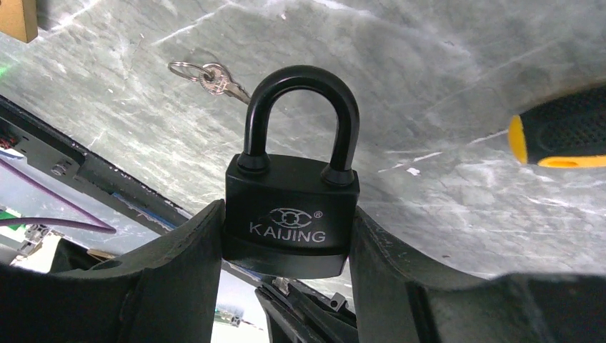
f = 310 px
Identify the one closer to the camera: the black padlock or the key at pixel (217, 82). black padlock
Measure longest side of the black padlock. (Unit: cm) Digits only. 8.6
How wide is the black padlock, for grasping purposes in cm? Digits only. 5.2
